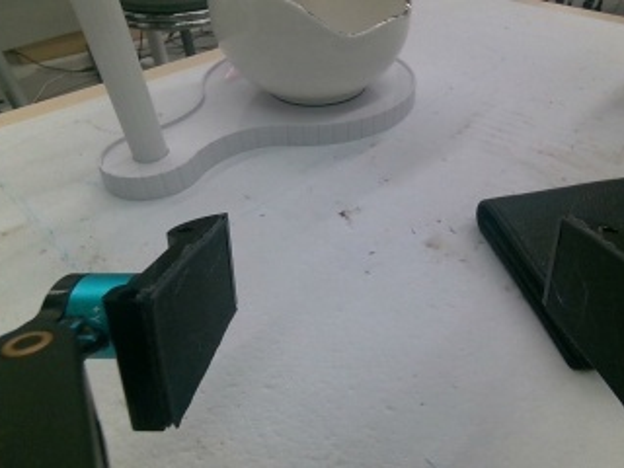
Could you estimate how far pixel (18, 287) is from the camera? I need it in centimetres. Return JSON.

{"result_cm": 20.7}

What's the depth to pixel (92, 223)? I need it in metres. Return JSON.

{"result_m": 0.241}

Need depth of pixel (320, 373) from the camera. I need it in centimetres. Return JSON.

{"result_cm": 16.4}

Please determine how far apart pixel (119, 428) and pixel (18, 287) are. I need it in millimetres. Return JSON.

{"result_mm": 96}

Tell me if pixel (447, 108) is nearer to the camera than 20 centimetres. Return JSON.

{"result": false}

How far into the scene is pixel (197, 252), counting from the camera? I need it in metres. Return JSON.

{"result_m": 0.089}

